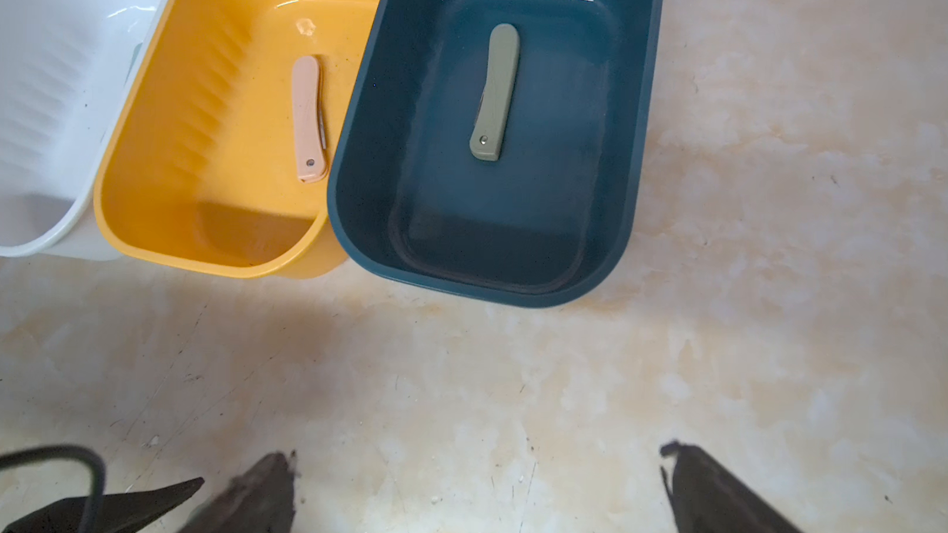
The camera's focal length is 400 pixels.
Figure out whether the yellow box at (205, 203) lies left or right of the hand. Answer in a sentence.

The yellow box at (205, 203) is positioned to the gripper's left.

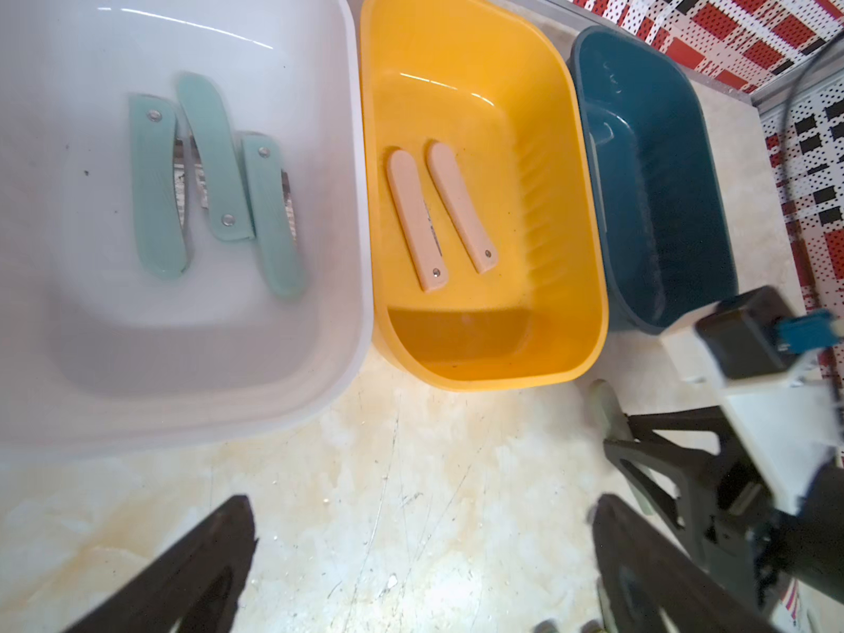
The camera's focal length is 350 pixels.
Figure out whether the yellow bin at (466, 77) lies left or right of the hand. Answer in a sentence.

The yellow bin at (466, 77) is positioned to the gripper's right.

